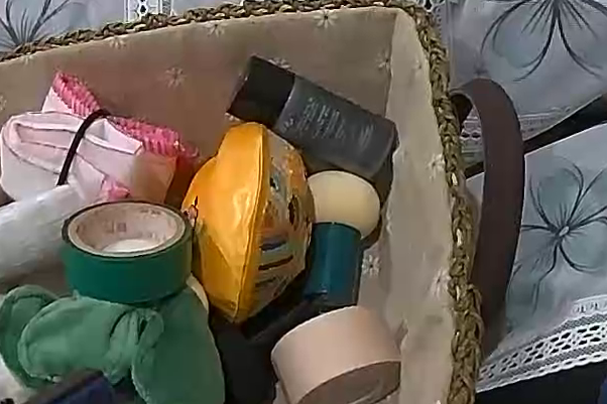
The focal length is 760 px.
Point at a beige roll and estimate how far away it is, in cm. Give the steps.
Location: (339, 360)
Edge pixels: (279, 387), (394, 341)
Span in pixels = sqrt((394 - 279)**2 + (387 - 341)**2) = 124 px
Physical span ~ 4.7 cm
Depth = focal length * physical span / span in pixels = 760 * 4.7 / 124 = 28.8 cm
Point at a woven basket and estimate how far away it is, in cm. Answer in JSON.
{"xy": [451, 175], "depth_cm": 25.7}
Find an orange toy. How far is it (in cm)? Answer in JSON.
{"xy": [248, 221], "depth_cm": 27.4}
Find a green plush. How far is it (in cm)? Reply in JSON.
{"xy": [133, 351], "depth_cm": 24.3}
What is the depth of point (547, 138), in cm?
33.9
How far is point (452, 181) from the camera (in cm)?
25.4
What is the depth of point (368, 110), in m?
0.334
